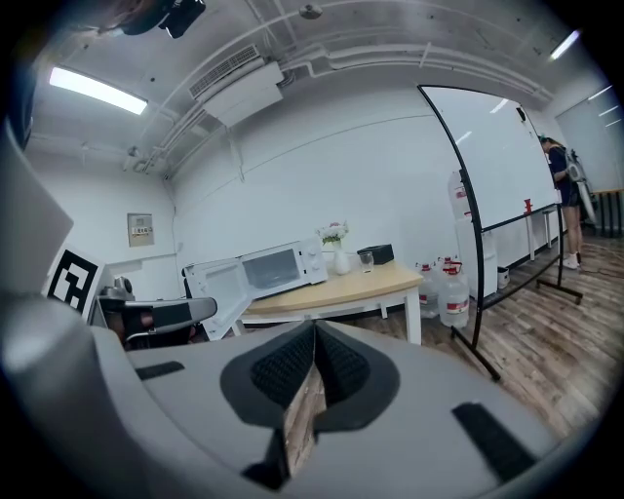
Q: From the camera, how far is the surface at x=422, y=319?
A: around 1.18 m
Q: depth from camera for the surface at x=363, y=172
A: around 1.43 m
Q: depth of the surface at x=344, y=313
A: around 1.61 m
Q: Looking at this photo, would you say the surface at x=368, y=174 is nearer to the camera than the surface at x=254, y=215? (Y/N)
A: Y
